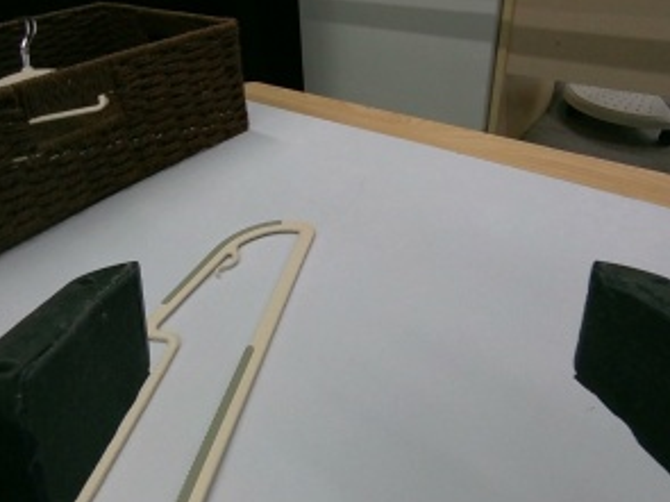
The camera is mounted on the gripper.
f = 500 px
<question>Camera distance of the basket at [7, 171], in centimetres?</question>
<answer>38.0 centimetres or so.</answer>
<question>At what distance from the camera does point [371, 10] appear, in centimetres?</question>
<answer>Point [371, 10] sits about 151.7 centimetres away.</answer>
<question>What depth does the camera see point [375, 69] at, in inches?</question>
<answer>Roughly 63.7 inches from the viewpoint.</answer>
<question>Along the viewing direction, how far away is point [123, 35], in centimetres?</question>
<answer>Estimated at 62.3 centimetres.</answer>
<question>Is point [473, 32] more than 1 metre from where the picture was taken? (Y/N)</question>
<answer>Y</answer>
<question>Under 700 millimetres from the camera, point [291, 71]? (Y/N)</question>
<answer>N</answer>
